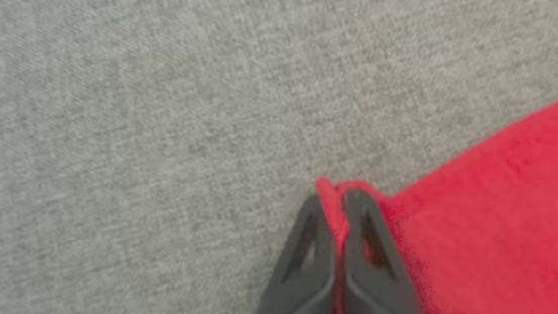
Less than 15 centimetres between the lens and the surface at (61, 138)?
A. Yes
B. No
A.

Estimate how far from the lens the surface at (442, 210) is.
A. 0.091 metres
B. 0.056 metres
A.

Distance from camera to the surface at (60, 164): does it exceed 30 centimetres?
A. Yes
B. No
B.

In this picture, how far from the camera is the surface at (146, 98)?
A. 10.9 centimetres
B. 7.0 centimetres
A.

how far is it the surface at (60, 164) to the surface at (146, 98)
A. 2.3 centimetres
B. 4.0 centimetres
A.

